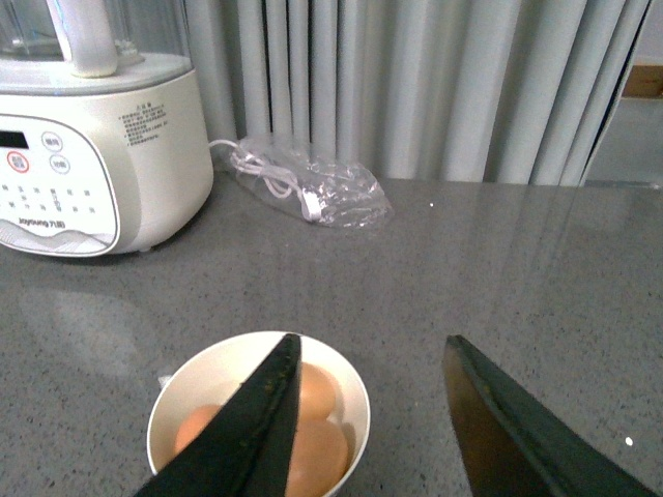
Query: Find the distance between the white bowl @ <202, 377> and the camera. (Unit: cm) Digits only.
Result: 25.4
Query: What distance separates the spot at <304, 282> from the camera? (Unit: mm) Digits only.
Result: 403
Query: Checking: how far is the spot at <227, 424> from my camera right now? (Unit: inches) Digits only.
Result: 2.7
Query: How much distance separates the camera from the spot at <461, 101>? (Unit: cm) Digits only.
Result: 57.9
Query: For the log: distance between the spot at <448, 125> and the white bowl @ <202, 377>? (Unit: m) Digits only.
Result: 0.511
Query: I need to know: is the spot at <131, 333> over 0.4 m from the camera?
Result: No
